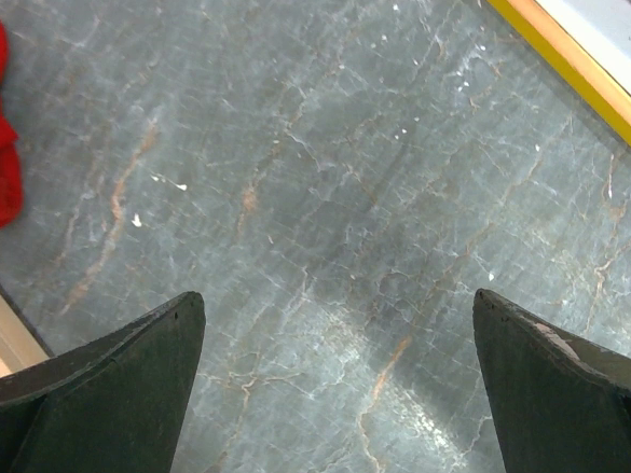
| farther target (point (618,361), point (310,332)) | point (310,332) |
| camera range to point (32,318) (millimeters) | 403 |
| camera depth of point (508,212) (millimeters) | 352 |
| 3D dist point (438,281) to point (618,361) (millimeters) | 276 |
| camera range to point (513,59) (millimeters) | 356 |
